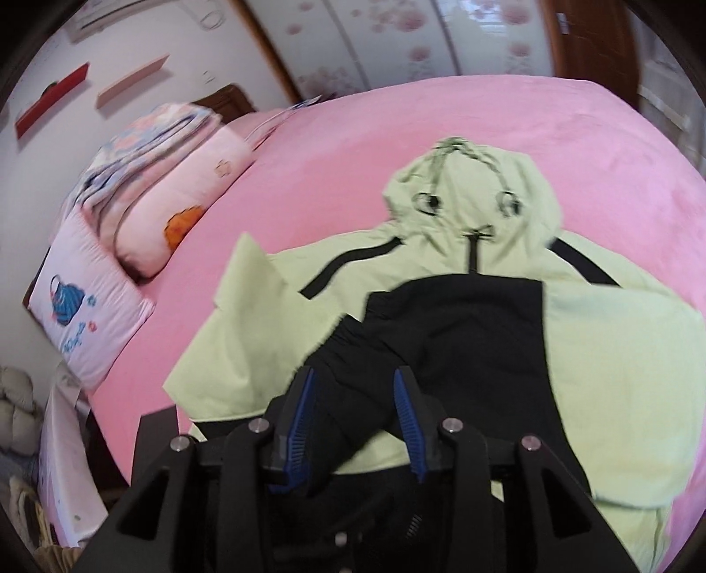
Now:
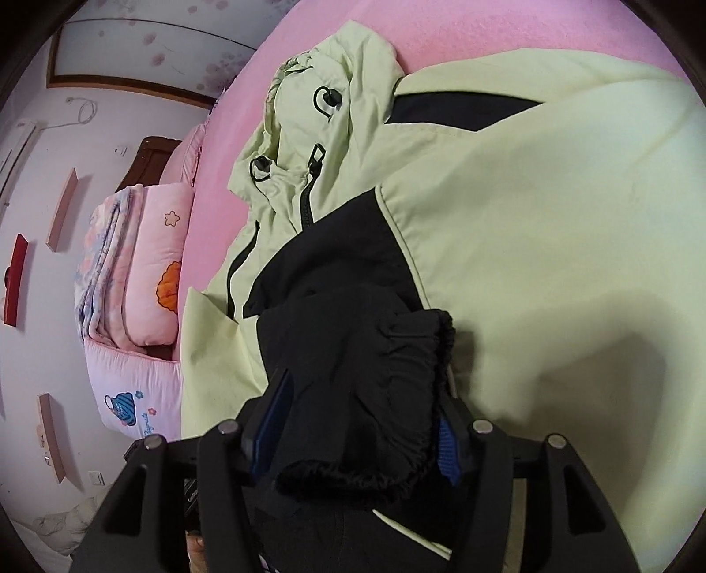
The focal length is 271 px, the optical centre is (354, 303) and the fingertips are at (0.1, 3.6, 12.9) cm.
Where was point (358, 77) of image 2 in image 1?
[535, 207]
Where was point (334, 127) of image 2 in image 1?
[513, 226]
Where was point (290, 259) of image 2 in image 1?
[452, 287]
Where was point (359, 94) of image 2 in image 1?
[535, 218]
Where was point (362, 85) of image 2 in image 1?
[538, 214]
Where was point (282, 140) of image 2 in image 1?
[447, 197]
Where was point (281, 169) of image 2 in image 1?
[447, 217]
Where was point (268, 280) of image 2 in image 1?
[421, 289]
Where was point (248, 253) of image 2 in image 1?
[376, 254]
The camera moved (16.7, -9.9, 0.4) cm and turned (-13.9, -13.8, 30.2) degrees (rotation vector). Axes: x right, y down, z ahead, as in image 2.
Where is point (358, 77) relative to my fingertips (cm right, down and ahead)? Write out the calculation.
Same point in image 1: (535, 207)
Lens distortion: too large to triangulate
Depth ≈ 15.9 cm
Right of the camera ≈ 0.2 cm
Down from the camera ≈ -17.9 cm
Offset = (right, down, depth) - fingertips = (0.2, -17.9, 15.9) - (0.1, 3.6, 12.9) = (0.1, -21.5, 3.0) cm
Between the fingers? no
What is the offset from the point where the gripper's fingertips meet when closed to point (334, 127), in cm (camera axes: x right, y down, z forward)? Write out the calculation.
Same point in image 1: (513, 226)
Lens distortion: too large to triangulate
Depth ≈ 18.2 cm
Right of the camera ≈ -1.6 cm
Down from the camera ≈ -14.0 cm
Offset = (right, down, depth) - fingertips = (-1.6, -14.0, 18.2) - (0.1, 3.6, 12.9) = (-1.7, -17.6, 5.3) cm
Between the fingers? no
